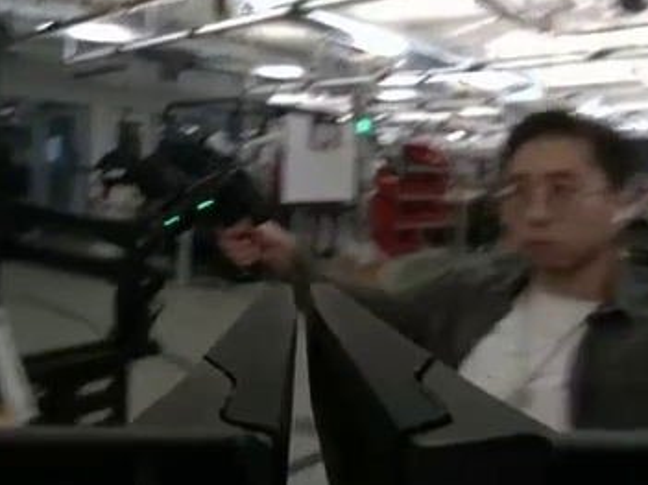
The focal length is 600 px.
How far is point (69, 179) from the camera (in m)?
5.213
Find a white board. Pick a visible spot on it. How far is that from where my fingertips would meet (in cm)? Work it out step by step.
Where the fingertips would meet: at (310, 318), depth ≈ 11.0 cm
White board: at (318, 181), depth ≈ 555.0 cm
Forward = object depth − fingertip depth = 555.0 − 11.0 = 544.0 cm
Right of the fingertips ≈ 57.4 cm
Down from the fingertips ≈ -32.2 cm
Total distance = √(forward² + right² + down²) = √(544.0² + 57.4² + (-32.2)²) = 548.0 cm
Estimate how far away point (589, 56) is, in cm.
515.4
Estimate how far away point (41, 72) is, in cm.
510.9
